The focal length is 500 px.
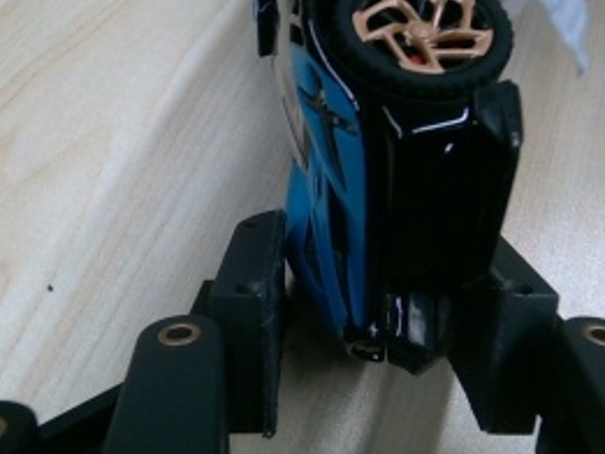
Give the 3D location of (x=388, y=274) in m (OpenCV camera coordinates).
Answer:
(0.013, 0.007, 0.073)

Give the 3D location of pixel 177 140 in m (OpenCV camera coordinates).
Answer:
(-0.032, -0.023, 0.131)

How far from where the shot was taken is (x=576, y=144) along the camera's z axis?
5.12 inches

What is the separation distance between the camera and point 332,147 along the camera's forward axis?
0.229ft

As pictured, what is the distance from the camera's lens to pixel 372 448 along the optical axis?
0.325 feet

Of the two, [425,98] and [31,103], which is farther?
[31,103]

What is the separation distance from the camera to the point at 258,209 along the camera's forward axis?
122mm

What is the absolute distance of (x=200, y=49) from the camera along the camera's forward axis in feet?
0.47

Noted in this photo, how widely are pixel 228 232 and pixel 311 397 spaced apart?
4.2 centimetres

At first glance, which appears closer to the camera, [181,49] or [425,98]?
[425,98]

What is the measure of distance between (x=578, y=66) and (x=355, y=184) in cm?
11.1

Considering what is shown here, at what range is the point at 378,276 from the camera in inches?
2.87

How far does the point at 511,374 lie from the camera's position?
72mm

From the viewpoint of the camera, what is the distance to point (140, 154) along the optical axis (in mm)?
129

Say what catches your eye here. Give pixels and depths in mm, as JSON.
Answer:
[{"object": "blue-and-black toy car", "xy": [381, 137], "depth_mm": 64}]

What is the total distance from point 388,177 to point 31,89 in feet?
0.38

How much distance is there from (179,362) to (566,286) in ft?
0.30

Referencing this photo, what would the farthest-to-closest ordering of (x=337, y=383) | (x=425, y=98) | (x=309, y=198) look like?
(x=337, y=383) → (x=309, y=198) → (x=425, y=98)
